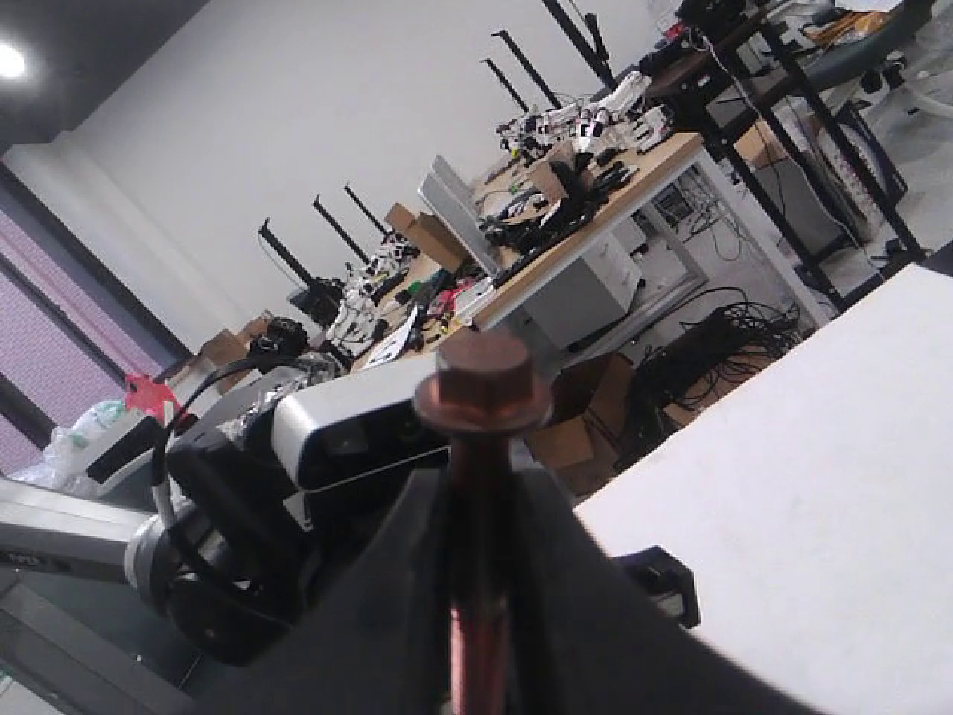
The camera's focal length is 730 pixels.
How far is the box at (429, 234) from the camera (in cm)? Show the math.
Physical span ~ 28.2 cm
Endpoints: (393, 205), (462, 261)
Apparent span = sqrt((462 - 393)**2 + (261 - 205)**2) = 89 px
Depth = focal length * physical span / apparent span = 730 * 28.2 / 89 = 231.3 cm
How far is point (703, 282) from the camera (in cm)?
298.1
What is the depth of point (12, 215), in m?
4.617
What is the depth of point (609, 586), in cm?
8.3
